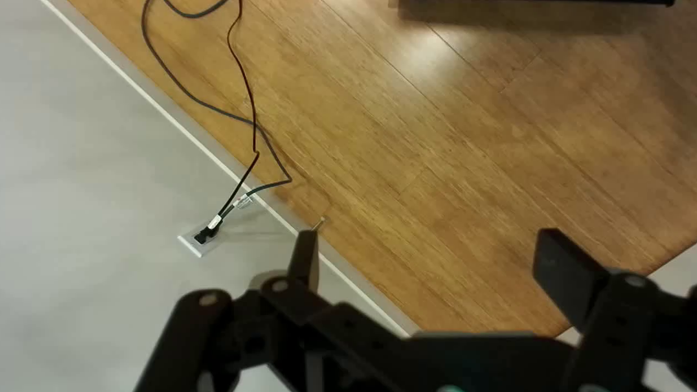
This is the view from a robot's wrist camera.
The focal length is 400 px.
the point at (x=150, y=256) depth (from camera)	822 mm.
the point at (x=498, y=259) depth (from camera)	1204 mm.
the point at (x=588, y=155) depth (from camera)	1075 mm.
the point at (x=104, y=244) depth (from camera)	770 mm.
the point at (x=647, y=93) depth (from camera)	1008 mm.
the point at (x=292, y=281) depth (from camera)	118 mm.
